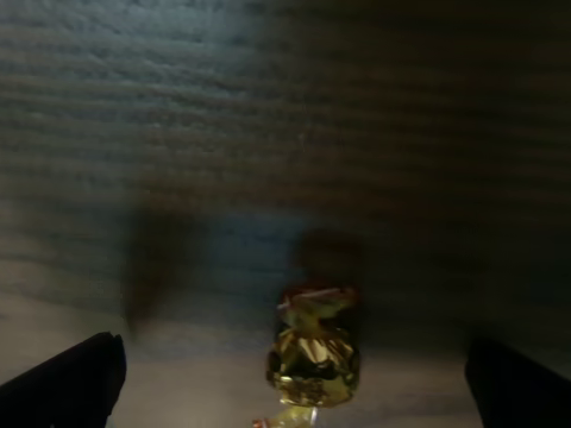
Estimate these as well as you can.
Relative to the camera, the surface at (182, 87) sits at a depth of 70 millimetres.
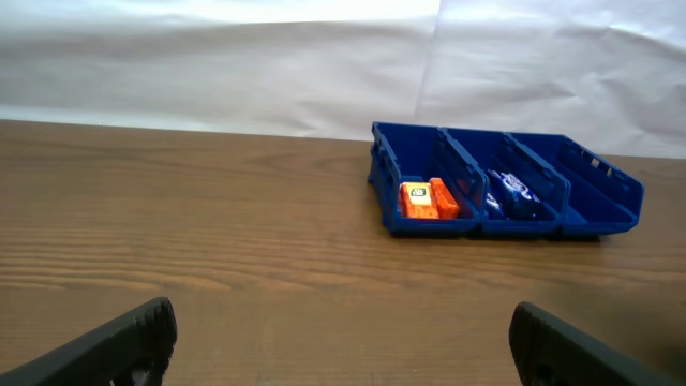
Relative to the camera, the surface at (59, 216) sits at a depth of 369 millimetres.
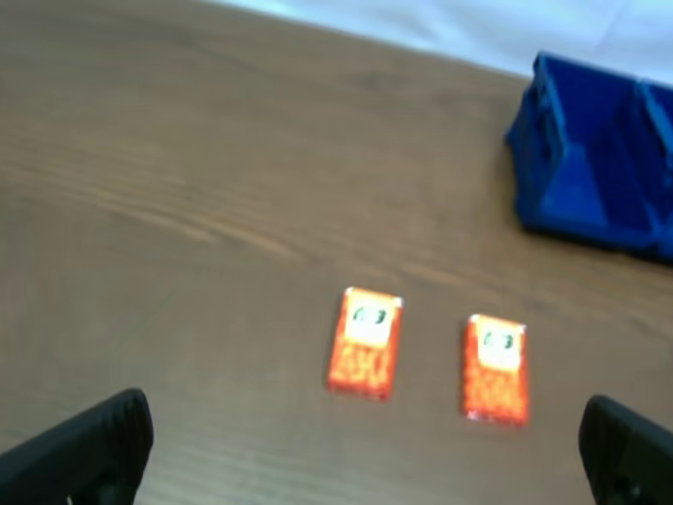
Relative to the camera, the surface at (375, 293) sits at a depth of 307 millimetres.
